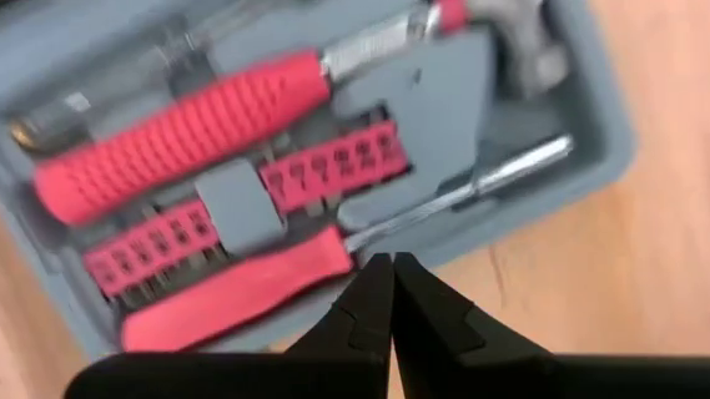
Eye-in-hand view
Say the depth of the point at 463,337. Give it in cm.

Looks like 6.3cm.

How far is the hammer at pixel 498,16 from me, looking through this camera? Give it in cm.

Somewhere near 13.1cm.

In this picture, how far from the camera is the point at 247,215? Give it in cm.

I'd estimate 14.3cm.

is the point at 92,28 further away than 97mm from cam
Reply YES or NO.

YES

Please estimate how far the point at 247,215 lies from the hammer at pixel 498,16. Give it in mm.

The distance is about 107mm.

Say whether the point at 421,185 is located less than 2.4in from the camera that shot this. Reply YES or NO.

NO

